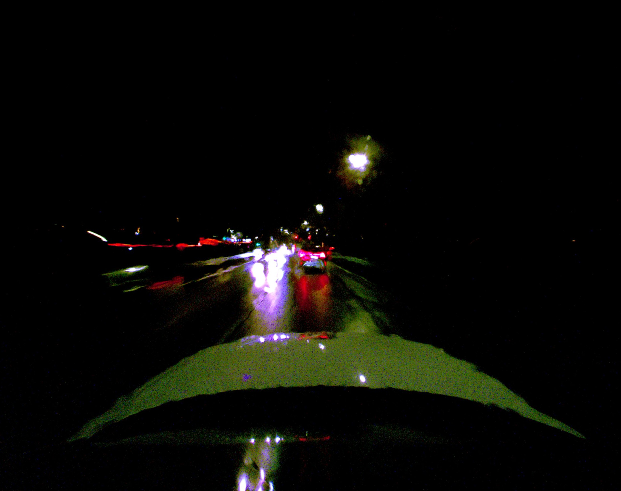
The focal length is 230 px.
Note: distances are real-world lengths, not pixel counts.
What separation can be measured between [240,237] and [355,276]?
17.8m

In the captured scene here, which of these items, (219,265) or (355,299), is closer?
(355,299)

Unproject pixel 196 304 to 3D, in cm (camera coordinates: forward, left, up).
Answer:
(606, 309, -154)

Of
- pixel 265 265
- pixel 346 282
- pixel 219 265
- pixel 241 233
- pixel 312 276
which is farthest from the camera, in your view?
pixel 241 233

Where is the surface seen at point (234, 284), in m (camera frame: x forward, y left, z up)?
(9.23, 3.20, -1.59)

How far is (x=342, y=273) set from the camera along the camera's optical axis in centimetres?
1205

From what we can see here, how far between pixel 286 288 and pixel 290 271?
16.2 feet

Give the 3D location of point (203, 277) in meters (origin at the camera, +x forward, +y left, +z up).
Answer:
(11.58, 5.53, -1.61)

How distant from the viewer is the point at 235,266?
57.6 ft

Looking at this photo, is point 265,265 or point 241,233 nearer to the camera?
point 265,265

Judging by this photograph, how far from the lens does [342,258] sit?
83.2 ft

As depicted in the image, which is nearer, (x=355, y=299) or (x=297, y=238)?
(x=355, y=299)

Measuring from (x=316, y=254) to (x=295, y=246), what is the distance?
20.6 m

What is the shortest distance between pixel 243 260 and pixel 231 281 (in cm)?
1291

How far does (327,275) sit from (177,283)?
9.25 meters

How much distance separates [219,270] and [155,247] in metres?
6.36

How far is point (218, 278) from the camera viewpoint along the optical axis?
11071 millimetres

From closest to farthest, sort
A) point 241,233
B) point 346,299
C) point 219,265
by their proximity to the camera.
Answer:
point 346,299 → point 219,265 → point 241,233

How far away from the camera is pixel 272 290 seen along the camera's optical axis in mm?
7967

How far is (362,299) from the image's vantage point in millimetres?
6516

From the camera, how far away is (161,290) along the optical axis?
4196 millimetres

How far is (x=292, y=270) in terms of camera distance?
43.2 ft

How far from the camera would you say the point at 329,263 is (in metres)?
13.4
